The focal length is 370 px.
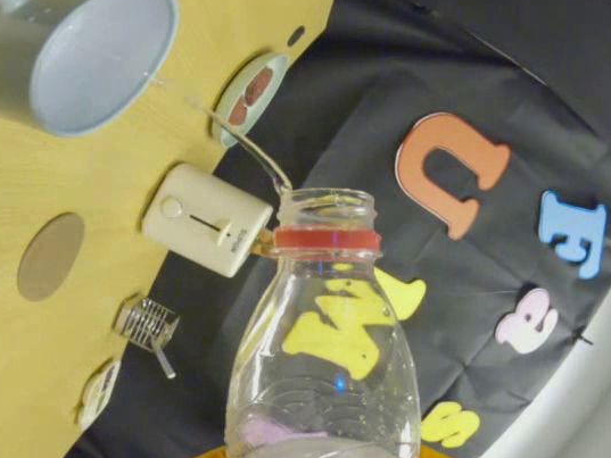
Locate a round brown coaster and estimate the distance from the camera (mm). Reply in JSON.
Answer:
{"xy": [50, 256], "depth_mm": 342}

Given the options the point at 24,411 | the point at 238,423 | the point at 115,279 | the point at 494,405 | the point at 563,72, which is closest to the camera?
the point at 238,423

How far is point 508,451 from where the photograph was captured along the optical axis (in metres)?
1.307

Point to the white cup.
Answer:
(68, 55)

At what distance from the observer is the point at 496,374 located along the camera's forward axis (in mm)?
1087

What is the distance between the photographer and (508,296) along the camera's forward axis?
1.034 m

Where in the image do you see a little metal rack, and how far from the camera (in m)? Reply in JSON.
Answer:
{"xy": [148, 324], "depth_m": 0.643}

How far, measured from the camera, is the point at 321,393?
8.4 centimetres

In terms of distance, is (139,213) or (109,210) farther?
(139,213)

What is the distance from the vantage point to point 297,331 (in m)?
0.092

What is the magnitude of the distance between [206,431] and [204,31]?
112.1 cm

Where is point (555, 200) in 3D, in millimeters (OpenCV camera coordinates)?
(790, -148, 1006)

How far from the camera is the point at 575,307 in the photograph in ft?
3.614

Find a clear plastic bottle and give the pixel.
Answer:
[320,413]

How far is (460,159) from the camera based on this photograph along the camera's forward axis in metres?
0.932

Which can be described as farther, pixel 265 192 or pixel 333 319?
pixel 265 192

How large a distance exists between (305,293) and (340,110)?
2.782 ft

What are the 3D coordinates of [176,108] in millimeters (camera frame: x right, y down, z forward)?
(-163, -185, 440)

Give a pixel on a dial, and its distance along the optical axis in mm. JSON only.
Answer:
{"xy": [174, 206], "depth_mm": 493}

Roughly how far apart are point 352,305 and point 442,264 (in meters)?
0.956

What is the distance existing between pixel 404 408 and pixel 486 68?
1103 mm

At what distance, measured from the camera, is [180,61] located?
36.3 centimetres
